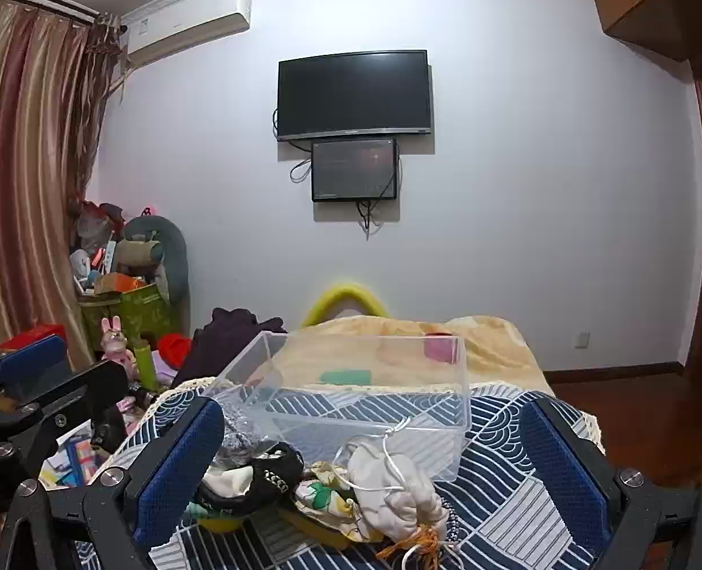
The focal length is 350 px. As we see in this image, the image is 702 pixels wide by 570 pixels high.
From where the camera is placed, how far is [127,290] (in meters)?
1.466

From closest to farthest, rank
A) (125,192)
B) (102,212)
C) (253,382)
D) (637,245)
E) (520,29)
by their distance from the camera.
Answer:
(253,382) < (520,29) < (637,245) < (102,212) < (125,192)

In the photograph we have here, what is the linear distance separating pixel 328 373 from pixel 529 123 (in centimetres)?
162.3

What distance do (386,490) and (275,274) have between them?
1656mm

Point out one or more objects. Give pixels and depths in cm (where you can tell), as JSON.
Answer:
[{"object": "cream drawstring pouch", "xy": [402, 489], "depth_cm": 20.8}, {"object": "orange tassel", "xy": [427, 541], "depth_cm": 18.0}, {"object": "floral cloth", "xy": [325, 497], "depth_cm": 22.4}, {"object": "clear plastic box", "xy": [357, 389]}]

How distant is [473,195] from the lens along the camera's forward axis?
5.168 ft

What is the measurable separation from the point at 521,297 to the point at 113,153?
257.4cm

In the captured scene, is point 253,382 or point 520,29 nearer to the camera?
point 253,382

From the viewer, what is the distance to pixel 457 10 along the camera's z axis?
1365mm

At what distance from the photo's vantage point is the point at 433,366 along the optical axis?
0.411 m

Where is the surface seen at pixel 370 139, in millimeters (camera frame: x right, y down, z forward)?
(84, -670, 1526)

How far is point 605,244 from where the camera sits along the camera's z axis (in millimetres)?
1503

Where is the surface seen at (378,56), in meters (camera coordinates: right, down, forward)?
(0.116, -1.091, 1.432)

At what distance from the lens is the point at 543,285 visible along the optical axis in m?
1.610

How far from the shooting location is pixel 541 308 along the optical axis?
1.639m

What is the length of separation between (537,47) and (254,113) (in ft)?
4.983

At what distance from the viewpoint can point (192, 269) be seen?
73.64 inches

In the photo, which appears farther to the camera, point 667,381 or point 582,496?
point 667,381
